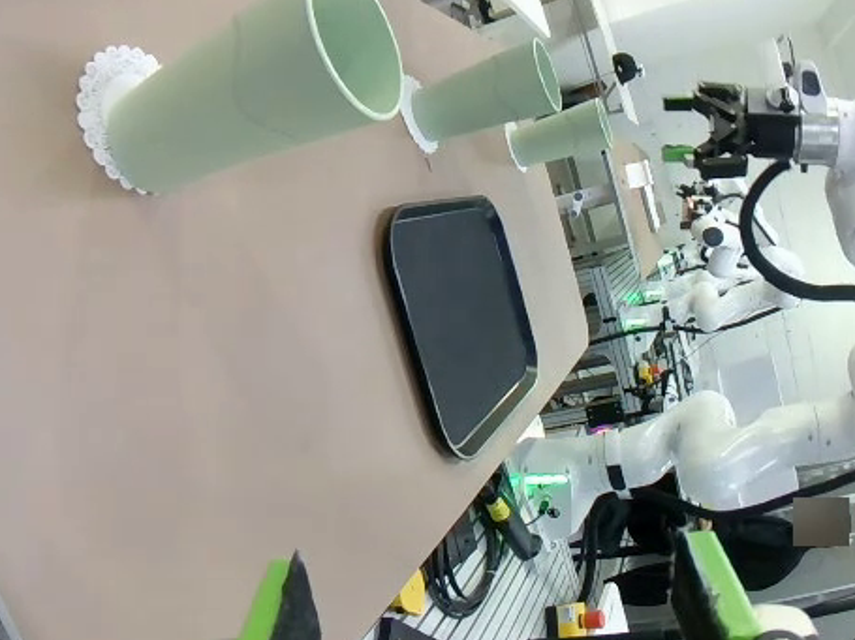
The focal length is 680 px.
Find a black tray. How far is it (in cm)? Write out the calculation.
Pixel: (466, 331)
Endpoints: (431, 202), (495, 428)
Size in the image = √((495 - 431)² + (428 - 202)²) = 235 px
Real size ≈ 26.1 cm
Depth = focal length × real size / size in the image = 680 × 26.1 / 235 = 75.5 cm
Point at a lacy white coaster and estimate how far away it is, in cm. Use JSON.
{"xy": [117, 68], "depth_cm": 34.3}
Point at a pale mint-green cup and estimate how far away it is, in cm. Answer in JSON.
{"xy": [305, 68], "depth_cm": 27.8}
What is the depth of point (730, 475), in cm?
102.9
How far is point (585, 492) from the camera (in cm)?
118.9
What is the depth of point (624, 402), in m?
2.73
